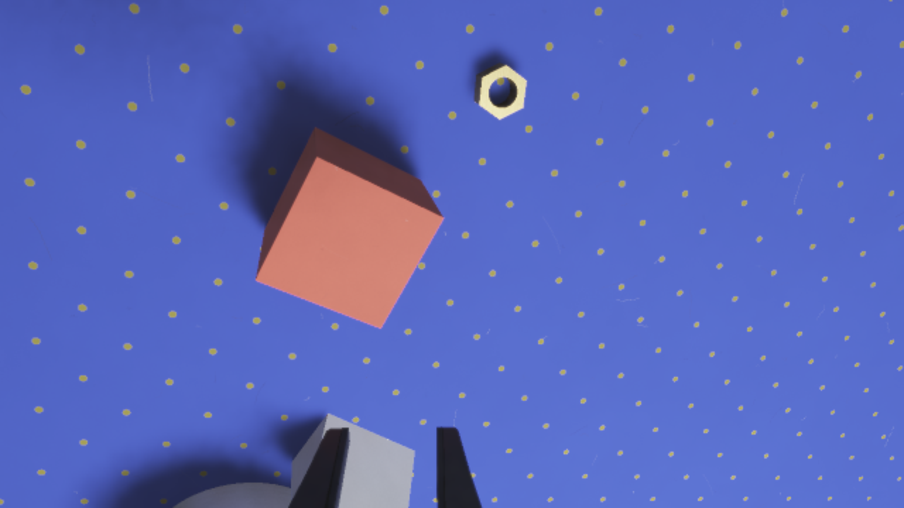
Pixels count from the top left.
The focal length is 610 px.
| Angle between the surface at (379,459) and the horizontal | 64 deg |
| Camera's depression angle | 64 deg |
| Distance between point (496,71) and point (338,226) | 0.093 meters |
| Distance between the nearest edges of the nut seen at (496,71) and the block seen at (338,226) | 0.041 meters |
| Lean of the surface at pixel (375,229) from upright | 90 deg |
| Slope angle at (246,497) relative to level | 81 deg |
